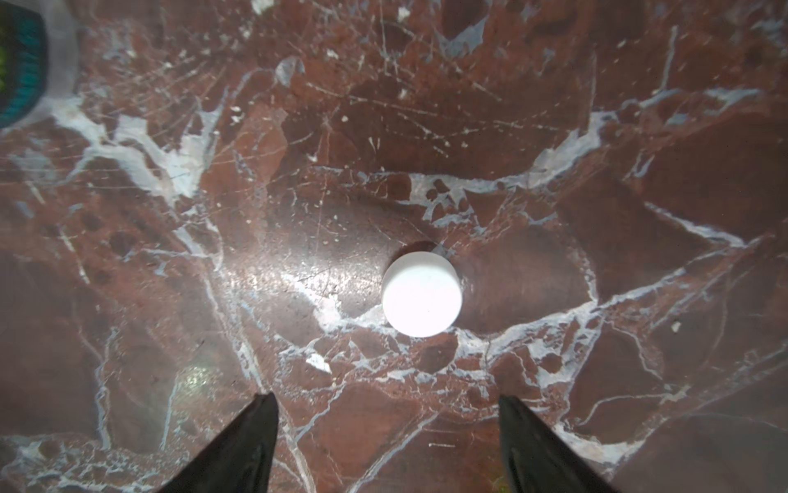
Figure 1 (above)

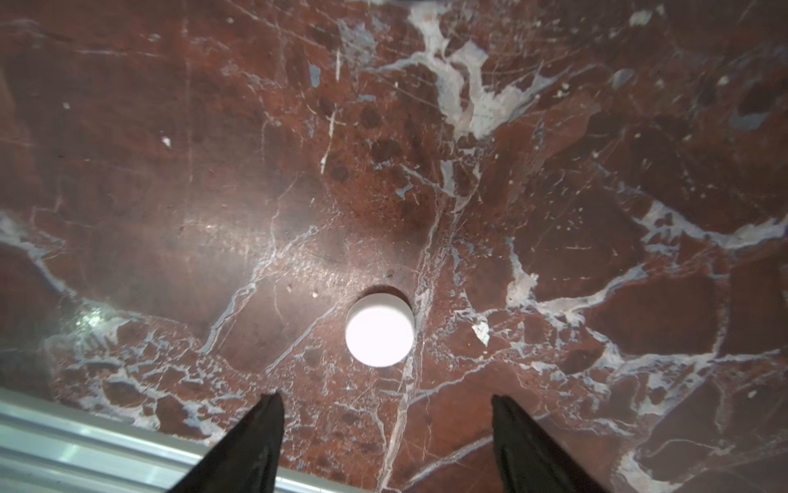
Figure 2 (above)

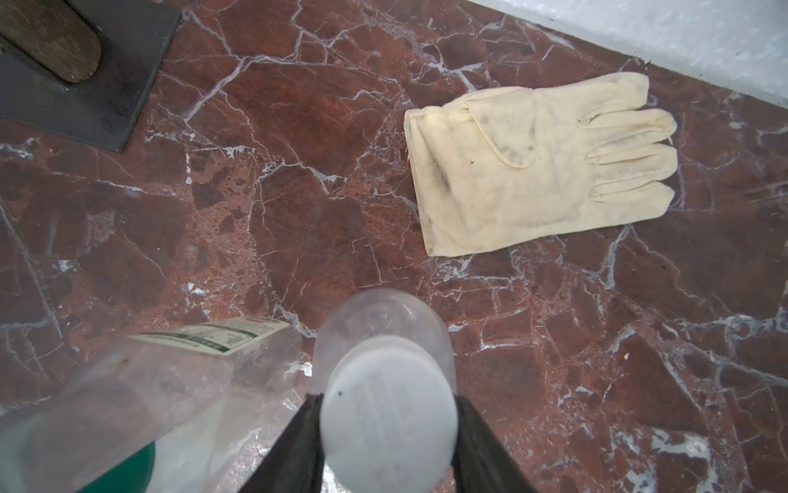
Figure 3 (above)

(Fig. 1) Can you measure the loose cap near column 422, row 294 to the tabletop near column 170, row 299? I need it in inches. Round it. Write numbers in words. Five inches
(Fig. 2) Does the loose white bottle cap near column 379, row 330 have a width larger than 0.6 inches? Yes
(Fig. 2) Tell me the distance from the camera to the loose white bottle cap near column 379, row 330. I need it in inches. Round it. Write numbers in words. Six inches
